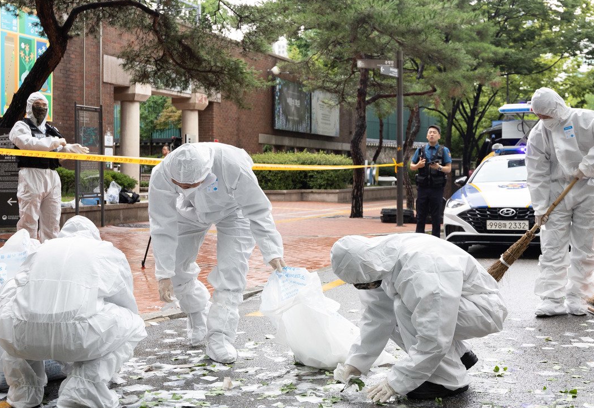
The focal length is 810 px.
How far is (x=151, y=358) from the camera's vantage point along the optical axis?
5526mm

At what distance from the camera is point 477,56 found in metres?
24.8

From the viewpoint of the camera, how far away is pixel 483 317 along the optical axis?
14.2 ft

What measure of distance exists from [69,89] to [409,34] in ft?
31.4

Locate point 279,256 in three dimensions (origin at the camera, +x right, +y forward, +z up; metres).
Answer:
(-0.12, 5.41, -0.35)

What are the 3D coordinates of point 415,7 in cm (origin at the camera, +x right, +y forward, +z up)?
(273, 1859, 451)

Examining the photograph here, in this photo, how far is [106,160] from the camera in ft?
34.8

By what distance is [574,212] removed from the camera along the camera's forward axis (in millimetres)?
7239

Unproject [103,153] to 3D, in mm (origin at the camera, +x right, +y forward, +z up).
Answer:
(-4440, 18571, 1164)

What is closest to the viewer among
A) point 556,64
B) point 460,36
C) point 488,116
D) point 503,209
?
point 503,209

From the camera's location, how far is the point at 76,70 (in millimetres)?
22279

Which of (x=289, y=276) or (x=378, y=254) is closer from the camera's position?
(x=378, y=254)

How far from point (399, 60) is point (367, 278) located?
1362 centimetres

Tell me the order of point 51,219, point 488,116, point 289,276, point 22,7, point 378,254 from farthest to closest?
1. point 488,116
2. point 22,7
3. point 51,219
4. point 289,276
5. point 378,254

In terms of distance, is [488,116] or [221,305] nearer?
[221,305]

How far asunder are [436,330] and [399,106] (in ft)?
43.5

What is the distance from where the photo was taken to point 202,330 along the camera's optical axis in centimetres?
597

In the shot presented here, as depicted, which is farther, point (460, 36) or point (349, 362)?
point (460, 36)

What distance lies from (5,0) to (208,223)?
11.4m

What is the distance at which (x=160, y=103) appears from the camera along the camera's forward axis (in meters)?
49.9

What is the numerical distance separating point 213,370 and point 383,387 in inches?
51.9

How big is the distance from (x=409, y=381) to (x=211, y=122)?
26951 millimetres

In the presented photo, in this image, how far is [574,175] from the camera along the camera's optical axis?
7.10m
